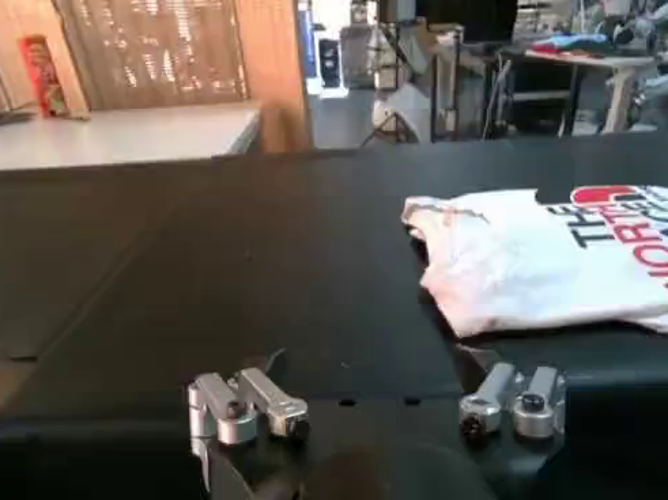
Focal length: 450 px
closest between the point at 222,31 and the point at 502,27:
point at 222,31
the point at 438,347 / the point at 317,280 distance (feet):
0.5
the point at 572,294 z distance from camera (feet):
1.1
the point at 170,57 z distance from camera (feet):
4.6
